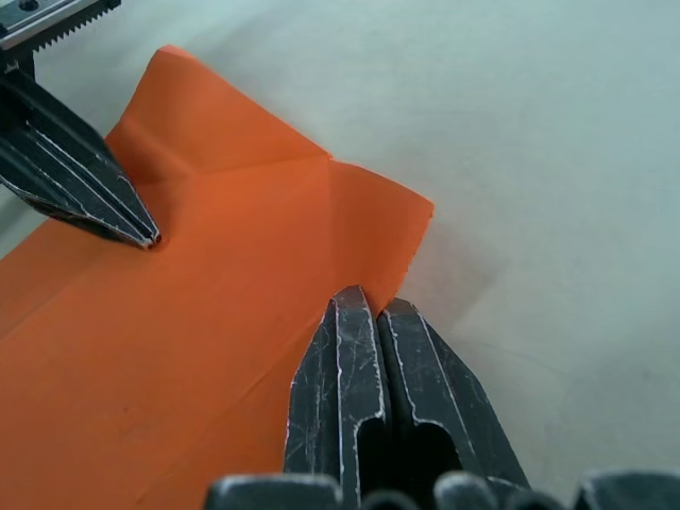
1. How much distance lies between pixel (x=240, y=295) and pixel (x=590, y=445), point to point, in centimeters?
9.0 centimeters
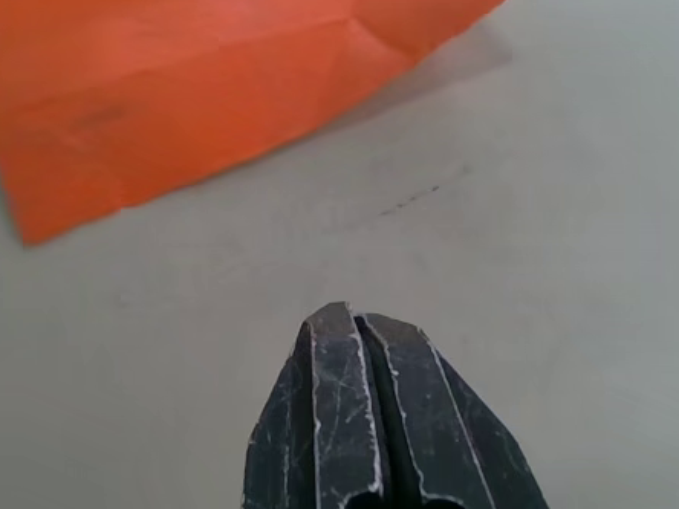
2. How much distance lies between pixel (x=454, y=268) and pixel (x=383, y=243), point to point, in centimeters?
2.0 centimeters
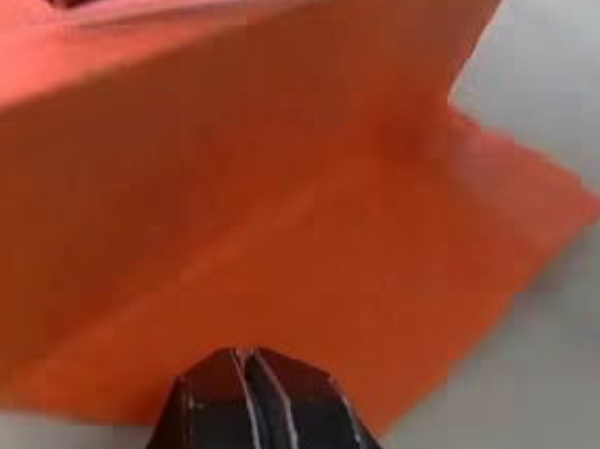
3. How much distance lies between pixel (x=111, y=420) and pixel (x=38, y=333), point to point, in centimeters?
1.4 centimeters
